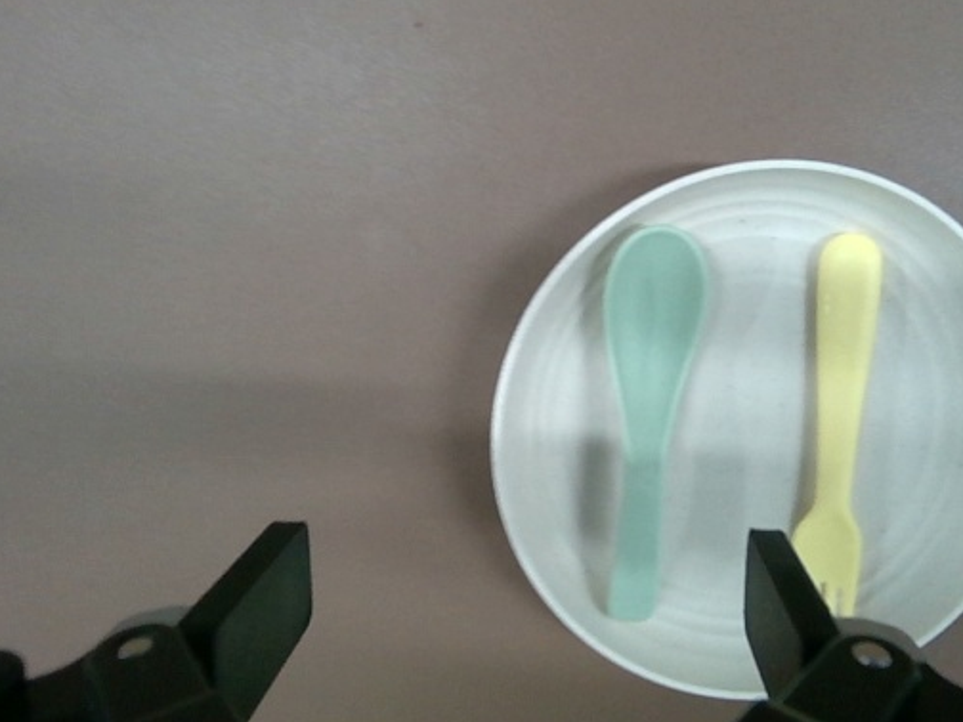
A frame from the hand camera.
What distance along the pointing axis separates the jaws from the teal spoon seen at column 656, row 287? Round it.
~11 cm
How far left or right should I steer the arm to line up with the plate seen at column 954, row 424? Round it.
Right by 16 cm
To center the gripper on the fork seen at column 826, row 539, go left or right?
Right
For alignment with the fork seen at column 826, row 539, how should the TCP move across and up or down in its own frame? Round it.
Right by 11 cm; down by 5 cm
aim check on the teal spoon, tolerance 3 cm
No
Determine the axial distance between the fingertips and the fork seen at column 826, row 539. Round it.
~12 cm
